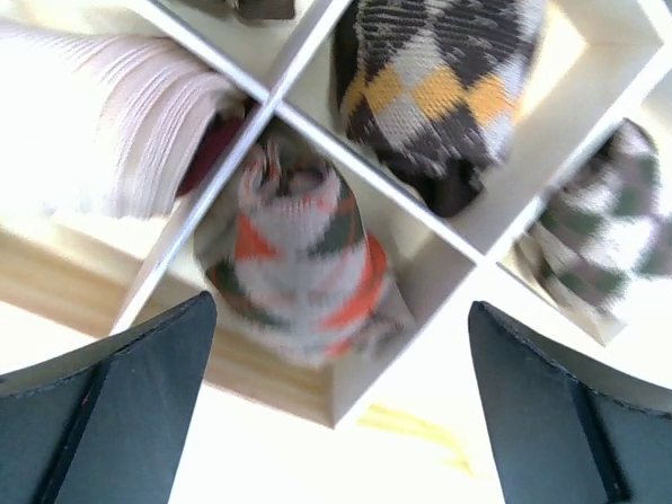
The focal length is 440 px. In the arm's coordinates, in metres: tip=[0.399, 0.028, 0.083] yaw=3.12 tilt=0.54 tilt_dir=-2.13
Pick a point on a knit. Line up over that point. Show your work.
Knit: at (432, 55)
Where the gripper would land: (334, 294)
Gap right in the picture ≈ 0.032 m
Gap up in the picture ≈ 0.079 m
Picture right, in the arm's axes = (cos(yaw), sin(yaw)) = (cos(3.12), sin(3.12)) = (-1.000, 0.022)
Picture up, in the arm's axes = (-sin(yaw), cos(yaw)) = (-0.022, -1.000)
Move = gap right × picture right + gap up × picture up = 0.032 × (-1.000, 0.022) + 0.079 × (-0.022, -1.000) = (-0.034, -0.078) m
Goal = tip + move = (0.399, 0.028) + (-0.034, -0.078) = (0.365, -0.050) m
Distance to move = √((-0.034)² + (-0.078)²) = 0.085 m
Lined up already (within 0.02 m)? 0.085 ≥ 0.02, so no
